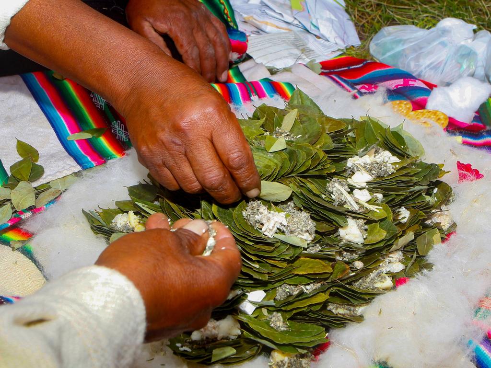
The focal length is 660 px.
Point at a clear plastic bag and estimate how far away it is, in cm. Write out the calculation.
Pixel: (431, 50)
Opposite edges: (369, 45), (487, 52)
Size in the image = sqrt((487 - 369)^2 + (52 - 45)^2) = 118 px
Physical size: about 20.2 cm
Distance = focal length * physical size / size in the image = 660 * 20.2 / 118 = 113.0 cm
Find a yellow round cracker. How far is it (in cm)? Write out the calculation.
Pixel: (429, 117)
Opposite edges: (408, 114), (448, 120)
Size in the image = sqrt((448 - 408)^2 + (120 - 114)^2) = 40 px
Physical size: about 5.7 cm
Distance = focal length * physical size / size in the image = 660 * 5.7 / 40 = 94.0 cm
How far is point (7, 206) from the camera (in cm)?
77.6
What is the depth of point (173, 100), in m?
0.641
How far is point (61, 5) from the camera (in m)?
0.694
